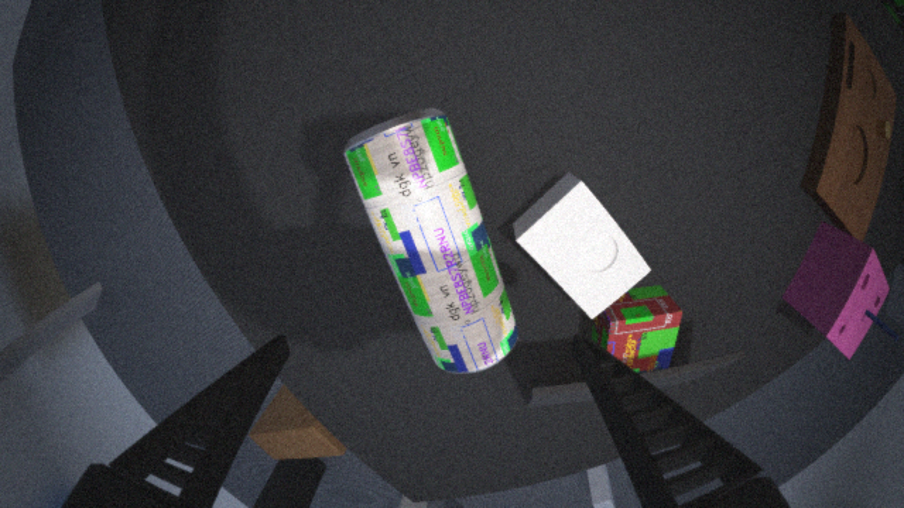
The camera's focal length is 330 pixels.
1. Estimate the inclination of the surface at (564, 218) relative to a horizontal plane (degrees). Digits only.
0
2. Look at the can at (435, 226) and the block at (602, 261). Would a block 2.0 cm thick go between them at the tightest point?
no
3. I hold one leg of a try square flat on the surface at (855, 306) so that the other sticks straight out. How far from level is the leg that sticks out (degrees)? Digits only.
90
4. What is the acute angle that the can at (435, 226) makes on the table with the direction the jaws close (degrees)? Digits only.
71
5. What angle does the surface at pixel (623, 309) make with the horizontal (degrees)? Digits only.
90
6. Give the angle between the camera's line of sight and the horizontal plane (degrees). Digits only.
67
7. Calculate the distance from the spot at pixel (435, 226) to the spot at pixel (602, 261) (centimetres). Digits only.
9.1
